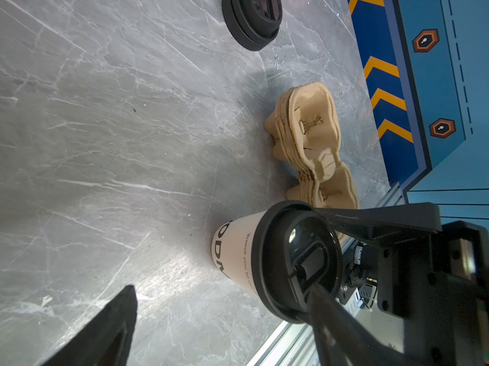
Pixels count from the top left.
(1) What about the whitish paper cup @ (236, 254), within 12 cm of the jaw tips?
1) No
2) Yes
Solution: 2
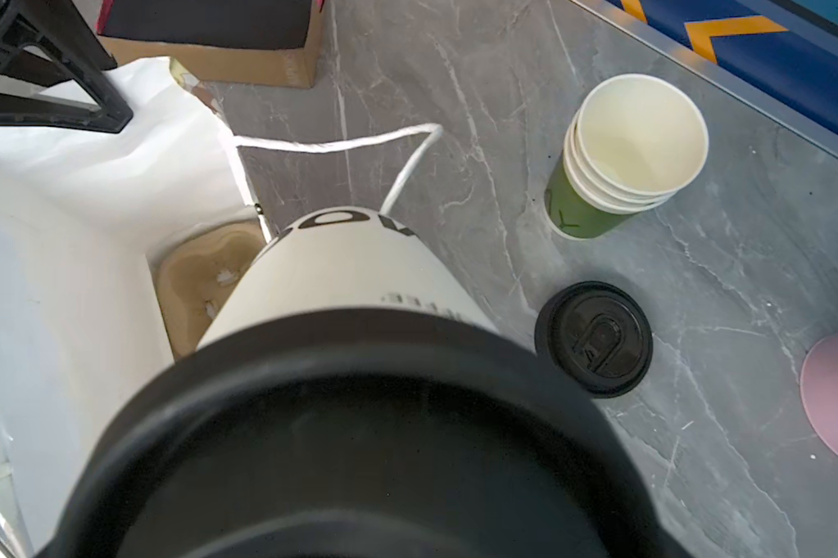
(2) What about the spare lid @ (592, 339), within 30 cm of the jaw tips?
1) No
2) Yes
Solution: 1
